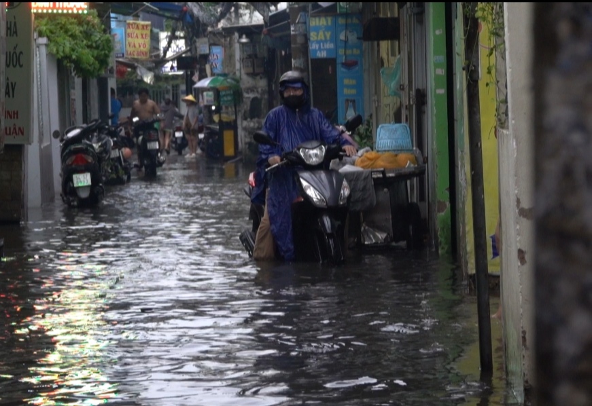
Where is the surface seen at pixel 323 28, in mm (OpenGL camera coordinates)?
(505, 3156, -19750)

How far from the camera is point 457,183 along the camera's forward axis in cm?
918

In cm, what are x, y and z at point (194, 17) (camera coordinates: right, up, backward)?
(-374, 684, -4028)

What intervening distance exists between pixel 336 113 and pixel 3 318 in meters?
16.3

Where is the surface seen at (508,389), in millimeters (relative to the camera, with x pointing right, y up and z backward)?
(942, -826, -4832)

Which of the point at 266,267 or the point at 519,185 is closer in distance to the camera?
the point at 519,185

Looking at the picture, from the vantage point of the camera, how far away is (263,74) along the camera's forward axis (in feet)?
108

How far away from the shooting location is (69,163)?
15.8 meters

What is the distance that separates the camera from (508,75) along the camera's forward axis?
4.27m

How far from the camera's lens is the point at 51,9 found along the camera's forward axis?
55.8 feet

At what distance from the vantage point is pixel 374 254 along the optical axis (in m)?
10.2

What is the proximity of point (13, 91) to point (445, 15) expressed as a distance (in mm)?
5753

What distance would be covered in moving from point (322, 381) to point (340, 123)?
1481 cm

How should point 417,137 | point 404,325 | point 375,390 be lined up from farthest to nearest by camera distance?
1. point 417,137
2. point 404,325
3. point 375,390

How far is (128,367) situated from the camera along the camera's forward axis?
5.51 m

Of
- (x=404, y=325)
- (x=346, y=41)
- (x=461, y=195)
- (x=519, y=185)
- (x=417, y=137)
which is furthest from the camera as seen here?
(x=346, y=41)

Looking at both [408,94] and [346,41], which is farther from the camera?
[346,41]

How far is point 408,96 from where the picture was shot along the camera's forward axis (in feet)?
40.4

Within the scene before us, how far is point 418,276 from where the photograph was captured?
28.3 ft

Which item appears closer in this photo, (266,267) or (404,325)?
(404,325)

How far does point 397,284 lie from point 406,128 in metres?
2.81

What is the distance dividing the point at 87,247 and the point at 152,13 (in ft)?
74.6

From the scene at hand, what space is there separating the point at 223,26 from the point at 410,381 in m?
30.9
